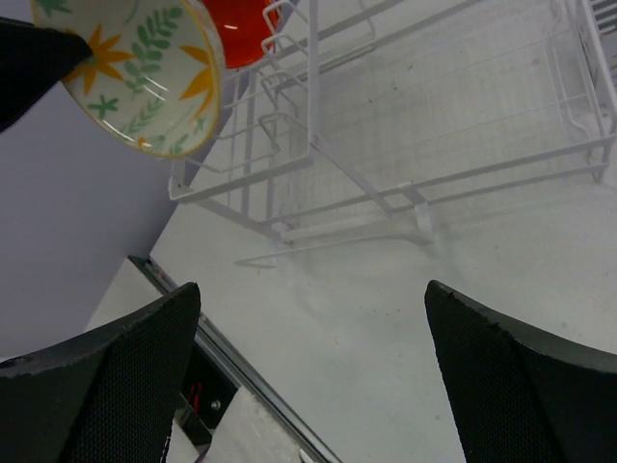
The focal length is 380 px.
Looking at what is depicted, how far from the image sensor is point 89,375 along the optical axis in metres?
0.08

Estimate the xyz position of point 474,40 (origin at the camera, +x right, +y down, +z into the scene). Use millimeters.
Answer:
(214, -266, 505)

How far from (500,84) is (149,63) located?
41.5cm

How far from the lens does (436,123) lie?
0.50 m

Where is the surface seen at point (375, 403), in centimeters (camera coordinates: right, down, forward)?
(7.0, 19.5, 44.3)

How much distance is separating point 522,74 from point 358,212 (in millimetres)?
264

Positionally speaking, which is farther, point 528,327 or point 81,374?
point 528,327

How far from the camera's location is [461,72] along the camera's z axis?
504 mm

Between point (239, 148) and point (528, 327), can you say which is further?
point (239, 148)

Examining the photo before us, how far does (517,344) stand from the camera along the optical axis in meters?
0.09

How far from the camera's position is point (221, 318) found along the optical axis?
60.3cm

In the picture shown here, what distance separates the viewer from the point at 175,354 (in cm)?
12.3

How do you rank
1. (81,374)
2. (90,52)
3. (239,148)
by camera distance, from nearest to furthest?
1. (81,374)
2. (90,52)
3. (239,148)

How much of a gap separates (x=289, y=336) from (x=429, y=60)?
436 millimetres

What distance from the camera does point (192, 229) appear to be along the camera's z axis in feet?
2.29

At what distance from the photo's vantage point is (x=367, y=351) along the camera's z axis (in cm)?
46.6

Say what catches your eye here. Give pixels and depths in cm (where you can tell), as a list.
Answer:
- metal rail (241,367): 55.6 cm
- rack (405,183)

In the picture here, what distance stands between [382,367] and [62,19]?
432mm
